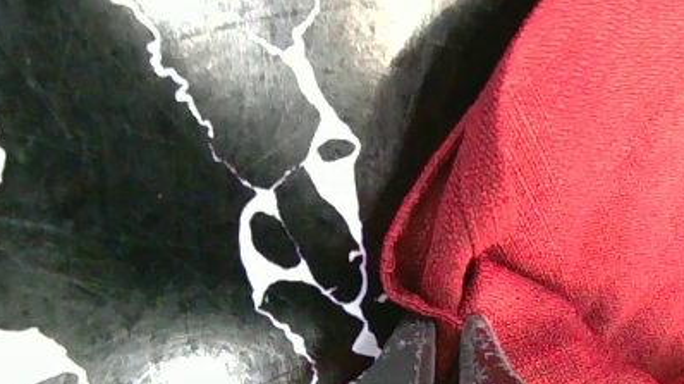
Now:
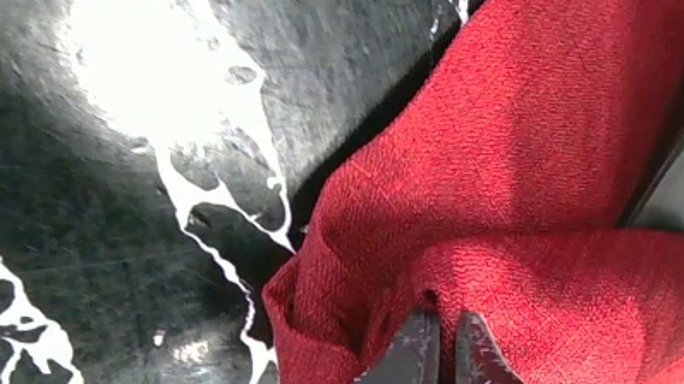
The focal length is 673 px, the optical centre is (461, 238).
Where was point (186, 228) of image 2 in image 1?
[260, 306]
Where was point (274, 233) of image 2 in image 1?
[347, 304]
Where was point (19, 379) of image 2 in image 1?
out of view
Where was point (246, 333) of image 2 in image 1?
out of view
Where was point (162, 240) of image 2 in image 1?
[234, 320]
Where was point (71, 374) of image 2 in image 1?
out of view
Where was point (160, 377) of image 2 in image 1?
out of view
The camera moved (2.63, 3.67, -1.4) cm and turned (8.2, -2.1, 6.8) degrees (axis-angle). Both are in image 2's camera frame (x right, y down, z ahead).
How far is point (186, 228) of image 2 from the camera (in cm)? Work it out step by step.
Match in image 1: (260, 306)
Lens distortion: small
Without the rotation = (260, 306) rotated by (-8.2, 2.1, -6.8) degrees = (297, 427)
Disparity in y = 427 - 228 = 199 px
Pixels from centre = 427 - 238 = 189 px
Depth = (focal length * move down - pixels from centre * move ahead) / disparity = (673 * 3.67 - 189 * (-1.4)) / 199 = (2469.91 - (-264.6)) / 199 = 2734.51 / 199 = 13.7 cm
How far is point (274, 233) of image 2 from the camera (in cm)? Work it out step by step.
Match in image 1: (347, 304)
Lens distortion: small
Without the rotation = (347, 304) rotated by (-8.2, 2.1, -6.8) degrees = (384, 414)
Disparity in y = 414 - 233 = 181 px
Pixels from centre = 414 - 238 = 176 px
Depth = (focal length * move down - pixels from centre * move ahead) / disparity = (673 * 3.67 - 176 * (-1.4)) / 181 = (2469.91 - (-246.4)) / 181 = 2716.31 / 181 = 15.0 cm
